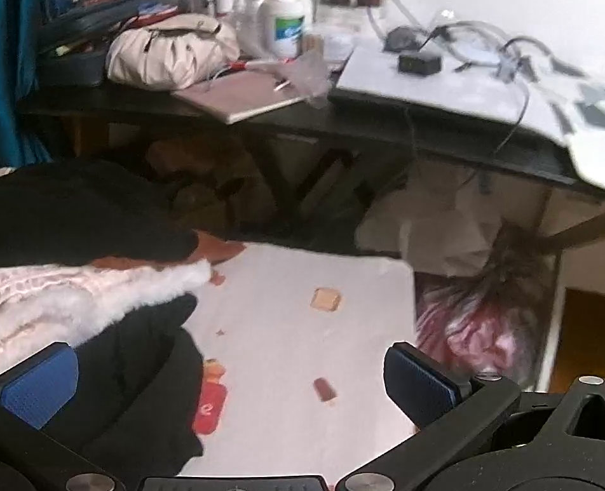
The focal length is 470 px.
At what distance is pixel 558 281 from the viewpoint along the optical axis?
1030mm

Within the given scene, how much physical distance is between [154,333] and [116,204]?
0.585ft

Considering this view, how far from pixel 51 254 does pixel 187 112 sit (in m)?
0.319

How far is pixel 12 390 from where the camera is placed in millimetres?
84

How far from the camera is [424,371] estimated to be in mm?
110

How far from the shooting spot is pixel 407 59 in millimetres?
735

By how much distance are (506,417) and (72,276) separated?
0.488 meters

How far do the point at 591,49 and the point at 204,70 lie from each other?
943mm

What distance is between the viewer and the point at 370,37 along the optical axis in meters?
0.917

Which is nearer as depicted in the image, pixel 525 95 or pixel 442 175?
pixel 525 95

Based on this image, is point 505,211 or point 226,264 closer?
point 226,264

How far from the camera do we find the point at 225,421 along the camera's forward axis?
20.12 inches

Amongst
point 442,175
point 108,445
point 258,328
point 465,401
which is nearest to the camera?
point 465,401

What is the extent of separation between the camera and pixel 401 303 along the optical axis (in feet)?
2.241

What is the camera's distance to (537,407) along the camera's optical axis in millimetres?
83

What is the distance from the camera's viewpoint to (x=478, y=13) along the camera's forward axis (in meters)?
0.980

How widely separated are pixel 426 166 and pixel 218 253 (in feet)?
1.616

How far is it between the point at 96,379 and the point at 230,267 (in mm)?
303

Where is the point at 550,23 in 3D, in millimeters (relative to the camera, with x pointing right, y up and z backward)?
(624, 519, -948)

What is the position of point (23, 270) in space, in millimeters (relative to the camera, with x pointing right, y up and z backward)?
(-309, -31, -467)

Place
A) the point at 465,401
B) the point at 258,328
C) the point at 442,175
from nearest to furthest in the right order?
the point at 465,401
the point at 258,328
the point at 442,175

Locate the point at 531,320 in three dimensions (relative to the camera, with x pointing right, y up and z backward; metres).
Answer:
(0.539, -0.173, -1.009)

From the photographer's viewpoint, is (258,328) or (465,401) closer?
(465,401)
